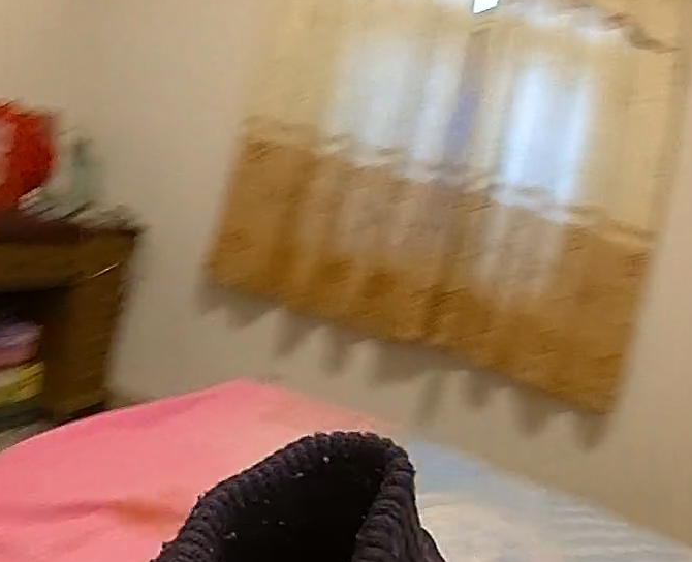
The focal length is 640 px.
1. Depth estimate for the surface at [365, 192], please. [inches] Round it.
Measured from the camera, the surface at [365, 192] is 85in away.
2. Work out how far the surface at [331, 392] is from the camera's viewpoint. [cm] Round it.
The surface at [331, 392] lies at roughly 221cm from the camera.
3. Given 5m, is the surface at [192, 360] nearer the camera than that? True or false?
true
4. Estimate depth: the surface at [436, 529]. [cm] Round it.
The distance between the lens and the surface at [436, 529] is 90cm.
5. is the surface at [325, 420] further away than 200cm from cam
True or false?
false
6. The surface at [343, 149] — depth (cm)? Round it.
Measured from the camera, the surface at [343, 149] is 217cm away.
